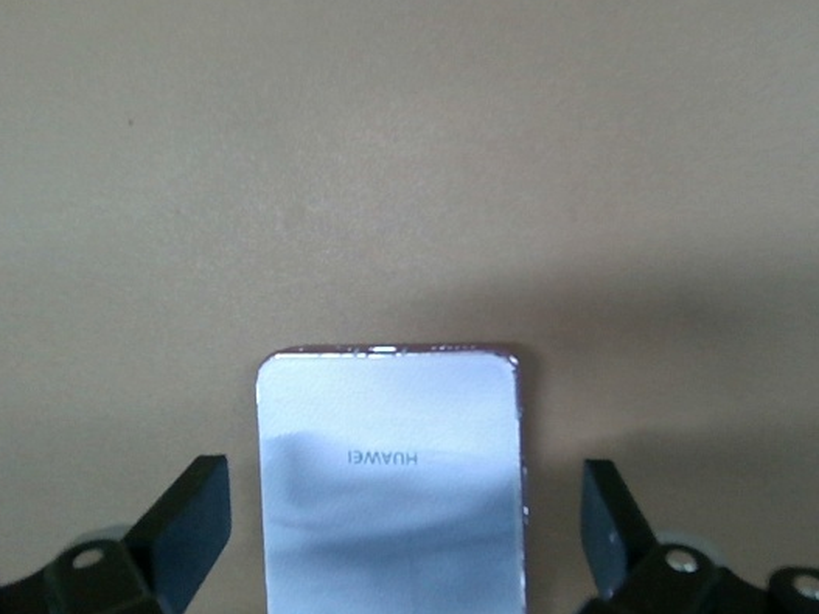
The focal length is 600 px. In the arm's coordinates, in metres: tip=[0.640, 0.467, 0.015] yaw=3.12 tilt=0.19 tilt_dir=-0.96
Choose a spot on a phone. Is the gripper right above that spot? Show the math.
Phone: pixel (392, 481)
Spot straight below the gripper: (413, 471)
Offset right in the picture ~ -0.006 m
Offset up in the picture ~ -0.003 m
Picture right, in the arm's axes = (cos(yaw), sin(yaw)) = (cos(3.12), sin(3.12)) = (-1.000, 0.022)
Picture up, in the arm's axes = (-sin(yaw), cos(yaw)) = (-0.022, -1.000)
Move = offset right * picture right + offset up * picture up = -0.006 * (-1.000, 0.022) + (-0.003) * (-0.022, -1.000) = (0.006, 0.003) m
New position = tip + move = (0.640, 0.467) + (0.006, 0.003) = (0.646, 0.470) m
Length of the move = sqrt(0.006**2 + 0.003**2) = 0.007 m
Lined up (within 0.02 m)? 0.007 < 0.02, so yes
